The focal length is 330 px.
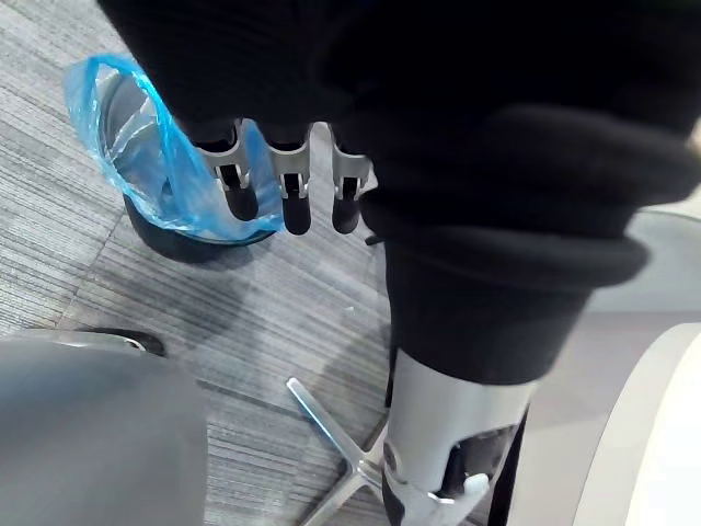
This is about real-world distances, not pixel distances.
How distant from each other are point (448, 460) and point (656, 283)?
64.8 cm

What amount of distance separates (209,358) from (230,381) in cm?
5.6

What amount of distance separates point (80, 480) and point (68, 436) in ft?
0.08

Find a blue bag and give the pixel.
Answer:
[121,122]

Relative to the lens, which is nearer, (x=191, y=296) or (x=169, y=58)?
(x=169, y=58)

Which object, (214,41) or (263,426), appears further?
(263,426)

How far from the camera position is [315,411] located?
2.086ft

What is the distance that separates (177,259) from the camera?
21.94 inches

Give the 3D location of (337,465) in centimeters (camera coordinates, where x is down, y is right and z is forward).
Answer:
(39.1, -4.3, 67.9)

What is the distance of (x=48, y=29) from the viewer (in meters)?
0.49

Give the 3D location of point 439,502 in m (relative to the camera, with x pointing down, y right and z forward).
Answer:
(0.051, 0.018, 0.074)

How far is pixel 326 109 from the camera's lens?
64mm

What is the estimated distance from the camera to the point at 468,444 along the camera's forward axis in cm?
6.6

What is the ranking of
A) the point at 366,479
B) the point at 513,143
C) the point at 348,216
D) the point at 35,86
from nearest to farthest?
the point at 513,143 → the point at 348,216 → the point at 35,86 → the point at 366,479

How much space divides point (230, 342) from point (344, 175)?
526 mm

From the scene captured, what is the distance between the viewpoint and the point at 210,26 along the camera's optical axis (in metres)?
0.05

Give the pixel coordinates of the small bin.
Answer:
[165, 235]

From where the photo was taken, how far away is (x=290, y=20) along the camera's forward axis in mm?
48

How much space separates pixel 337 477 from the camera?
676mm
